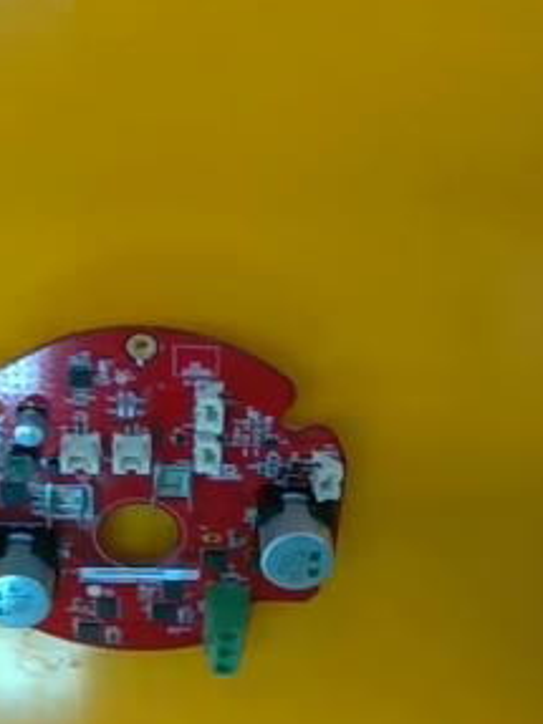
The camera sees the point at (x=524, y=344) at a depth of 229 millimetres.
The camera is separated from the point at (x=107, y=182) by 206 millimetres.
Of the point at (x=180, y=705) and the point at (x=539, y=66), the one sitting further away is the point at (x=180, y=705).
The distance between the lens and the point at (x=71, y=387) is 208 millimetres.
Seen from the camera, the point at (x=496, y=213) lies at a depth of 217 millimetres.
